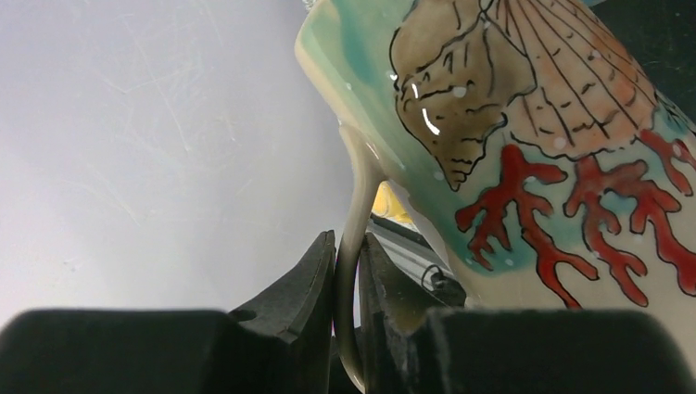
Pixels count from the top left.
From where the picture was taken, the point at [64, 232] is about 505 mm away.
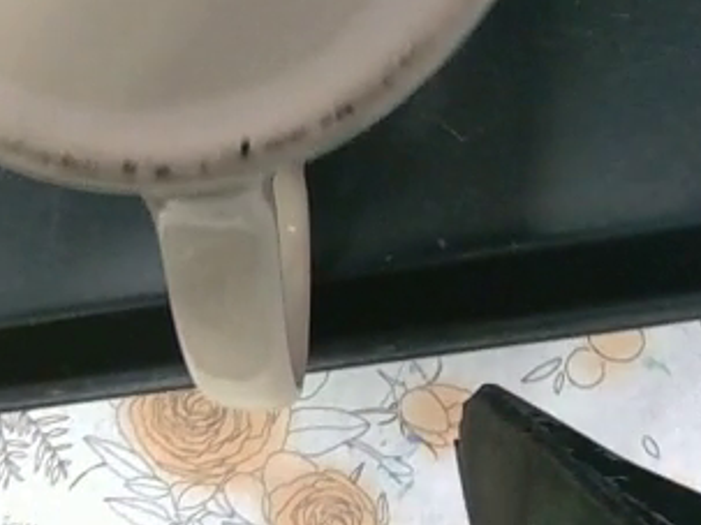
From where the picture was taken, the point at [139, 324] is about 232 mm away.
